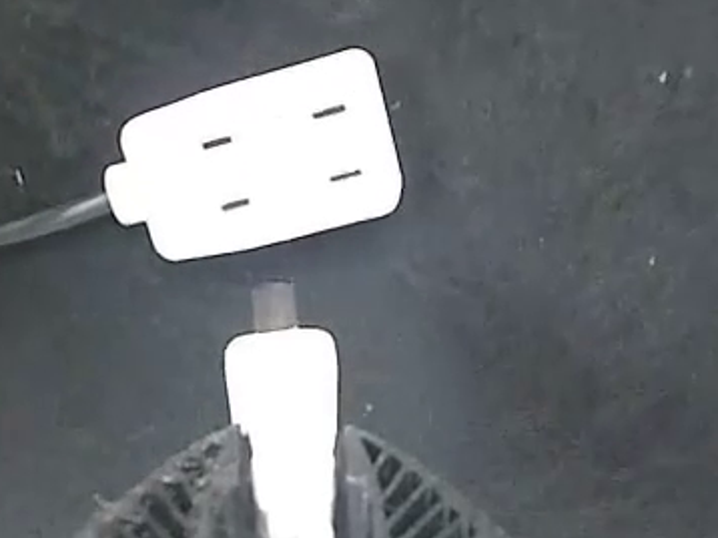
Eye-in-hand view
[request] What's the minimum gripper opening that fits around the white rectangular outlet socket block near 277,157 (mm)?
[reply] 31
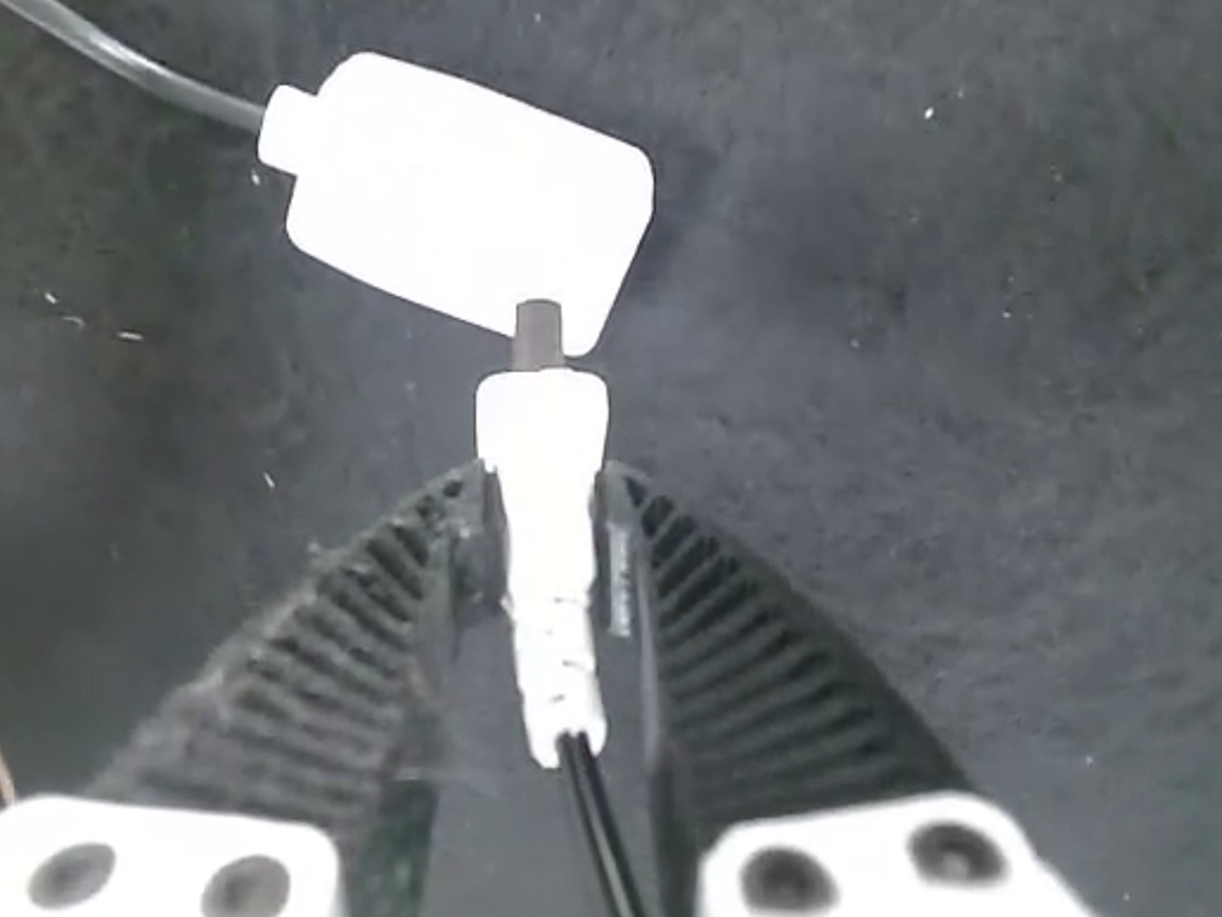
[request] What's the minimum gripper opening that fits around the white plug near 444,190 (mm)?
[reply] 32
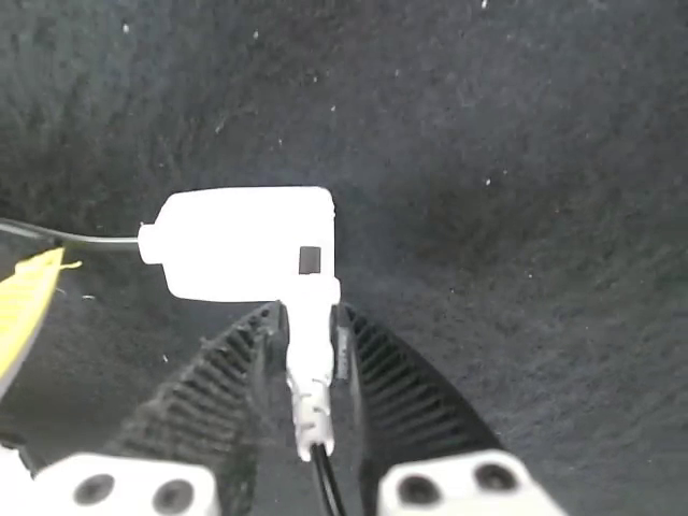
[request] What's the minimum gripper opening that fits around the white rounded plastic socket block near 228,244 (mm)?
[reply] 34
